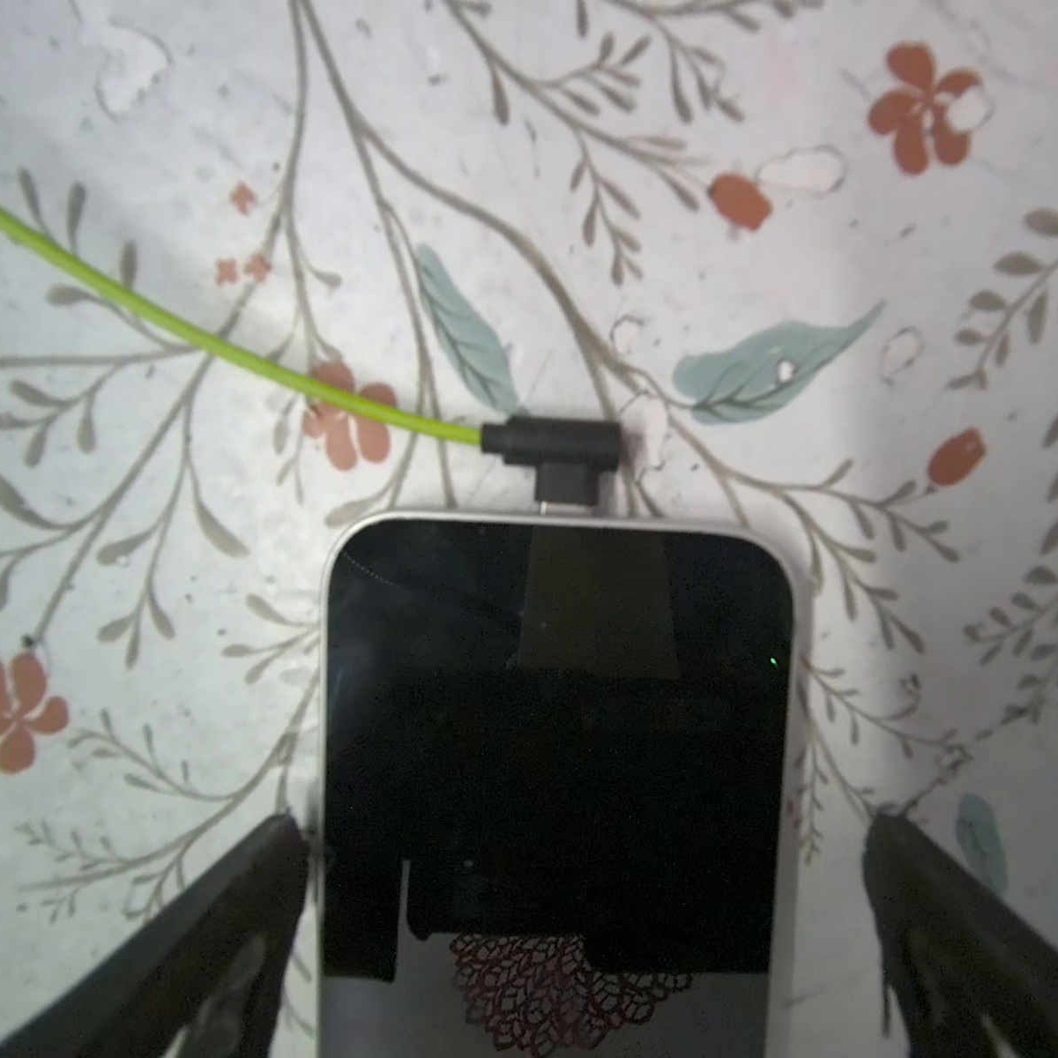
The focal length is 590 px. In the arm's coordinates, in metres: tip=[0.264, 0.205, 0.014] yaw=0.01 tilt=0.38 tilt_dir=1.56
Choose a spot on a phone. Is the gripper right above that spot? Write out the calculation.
Phone: pixel (555, 780)
Spot straight below the gripper: (591, 849)
Error right in the picture ~ -0.006 m
Error up in the picture ~ 0.011 m
Picture right, in the arm's axes = (cos(yaw), sin(yaw)) = (cos(0.01), sin(0.01)) = (1.000, 0.010)
Picture up, in the arm's axes = (-sin(yaw), cos(yaw)) = (-0.010, 1.000)
Move = error right * picture right + error up * picture up = -0.006 * (1.000, 0.010) + 0.011 * (-0.010, 1.000) = (-0.006, 0.011) m
New position = tip + move = (0.264, 0.205) + (-0.006, 0.011) = (0.258, 0.216) m
Distance to move = sqrt((-0.006)**2 + 0.011**2) = 0.013 m
Lined up (within 0.02 m)? 0.013 < 0.02, so yes
